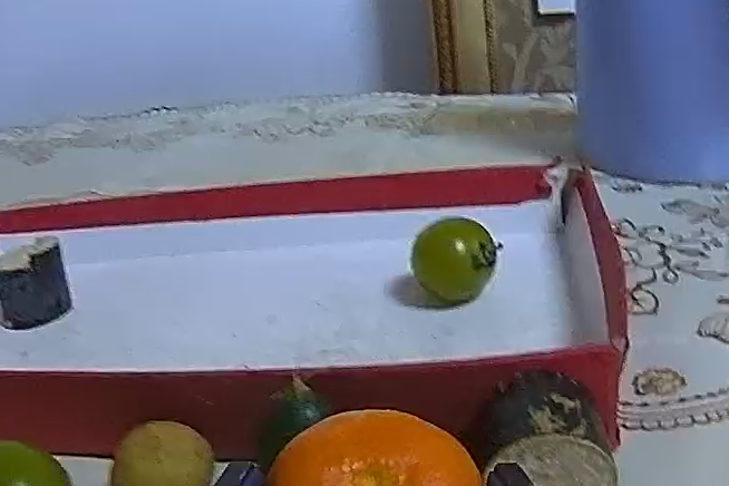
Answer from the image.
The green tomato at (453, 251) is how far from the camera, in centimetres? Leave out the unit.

33.0

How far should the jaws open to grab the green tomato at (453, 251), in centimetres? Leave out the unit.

3.3

